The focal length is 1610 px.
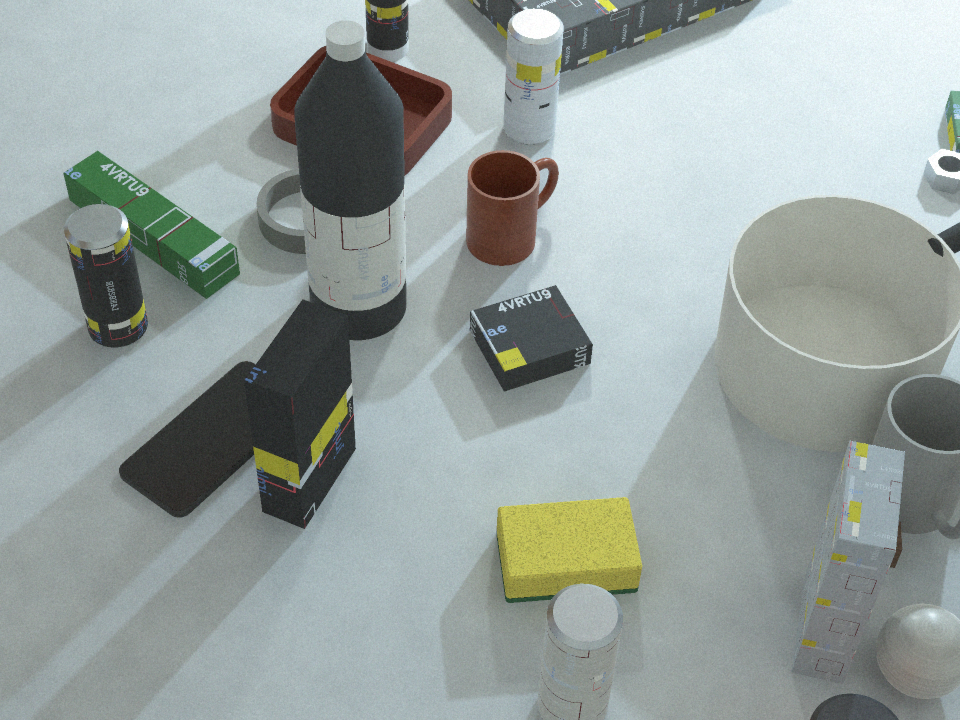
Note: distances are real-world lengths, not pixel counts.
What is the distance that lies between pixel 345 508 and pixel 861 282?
1.717 ft

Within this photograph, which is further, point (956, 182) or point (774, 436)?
point (956, 182)

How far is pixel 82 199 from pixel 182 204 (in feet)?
0.307

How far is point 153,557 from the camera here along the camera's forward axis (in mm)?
1293

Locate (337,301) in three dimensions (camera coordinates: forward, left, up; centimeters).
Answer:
(141.1, 12.5, 5.1)

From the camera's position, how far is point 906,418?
1.332 m

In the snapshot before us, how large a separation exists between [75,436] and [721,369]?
0.561 metres

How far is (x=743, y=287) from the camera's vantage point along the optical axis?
145.7 centimetres

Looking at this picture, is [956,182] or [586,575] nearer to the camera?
[586,575]

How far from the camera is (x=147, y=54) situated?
1.696 metres

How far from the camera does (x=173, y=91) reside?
5.444 feet

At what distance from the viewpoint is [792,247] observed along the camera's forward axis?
1.457 meters

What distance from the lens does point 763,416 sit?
4.525 feet

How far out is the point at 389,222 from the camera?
1.352 m

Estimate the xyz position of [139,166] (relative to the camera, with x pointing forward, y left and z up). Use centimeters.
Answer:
(158.6, 33.5, 19.1)

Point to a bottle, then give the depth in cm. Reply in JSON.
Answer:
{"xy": [353, 186], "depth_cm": 130.2}

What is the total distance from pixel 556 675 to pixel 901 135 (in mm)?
773

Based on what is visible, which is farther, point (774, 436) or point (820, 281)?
point (820, 281)

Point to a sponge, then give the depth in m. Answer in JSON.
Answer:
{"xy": [567, 548], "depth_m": 1.264}
